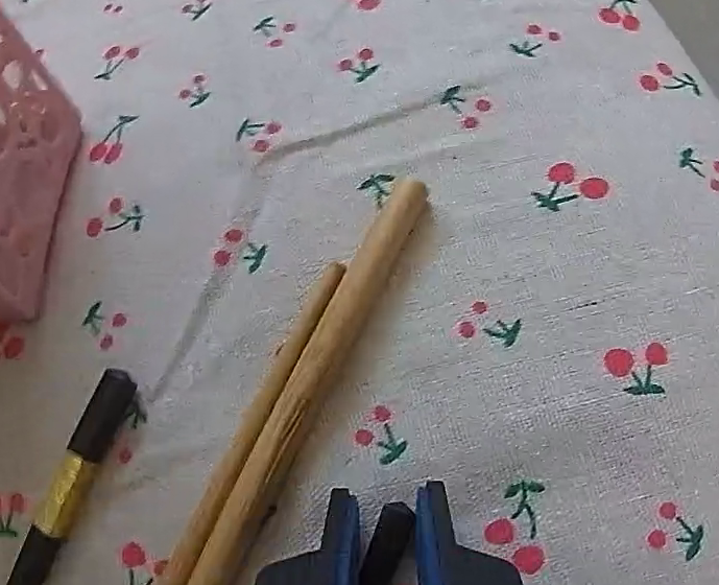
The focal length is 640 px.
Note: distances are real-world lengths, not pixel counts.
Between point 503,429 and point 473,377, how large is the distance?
1.3cm

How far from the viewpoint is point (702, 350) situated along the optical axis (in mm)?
123

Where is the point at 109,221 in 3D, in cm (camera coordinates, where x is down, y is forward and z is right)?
(-2.0, 16.3, -6.7)

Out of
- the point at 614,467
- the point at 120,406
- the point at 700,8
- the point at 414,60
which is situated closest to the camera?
the point at 614,467

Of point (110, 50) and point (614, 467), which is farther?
point (110, 50)

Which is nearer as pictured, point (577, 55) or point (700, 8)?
point (577, 55)

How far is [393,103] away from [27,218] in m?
0.10

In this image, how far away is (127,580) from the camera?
0.412 ft

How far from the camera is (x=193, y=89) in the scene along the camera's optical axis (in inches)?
6.96

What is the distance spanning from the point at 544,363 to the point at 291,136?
8.5 centimetres

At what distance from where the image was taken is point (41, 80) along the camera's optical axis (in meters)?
0.16

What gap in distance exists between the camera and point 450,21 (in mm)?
170

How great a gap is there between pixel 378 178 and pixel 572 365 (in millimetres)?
63

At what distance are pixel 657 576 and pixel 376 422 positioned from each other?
0.07 m

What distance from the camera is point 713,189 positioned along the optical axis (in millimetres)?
137

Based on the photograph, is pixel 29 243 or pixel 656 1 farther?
pixel 656 1

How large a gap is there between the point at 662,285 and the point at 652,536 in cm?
5.4

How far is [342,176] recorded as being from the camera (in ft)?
0.51

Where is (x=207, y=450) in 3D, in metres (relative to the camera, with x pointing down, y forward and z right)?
(0.034, 0.134, -0.033)

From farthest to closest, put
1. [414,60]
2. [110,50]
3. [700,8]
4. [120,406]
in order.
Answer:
[700,8], [110,50], [414,60], [120,406]

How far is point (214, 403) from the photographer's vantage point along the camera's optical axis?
0.14 metres

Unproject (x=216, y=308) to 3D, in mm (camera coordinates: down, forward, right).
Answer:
(3, 147, -33)

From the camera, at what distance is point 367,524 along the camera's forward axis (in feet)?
0.40
